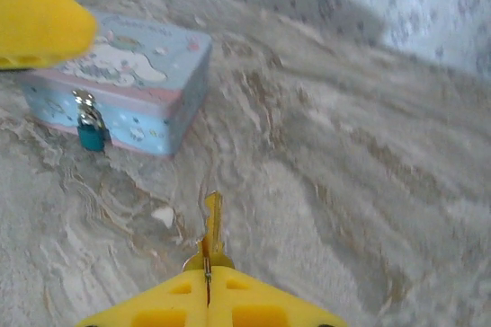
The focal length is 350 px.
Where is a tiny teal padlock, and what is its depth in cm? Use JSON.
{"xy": [92, 131], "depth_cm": 34.4}
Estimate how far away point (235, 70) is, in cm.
46.7
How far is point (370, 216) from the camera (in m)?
0.322
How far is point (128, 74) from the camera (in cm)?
32.6
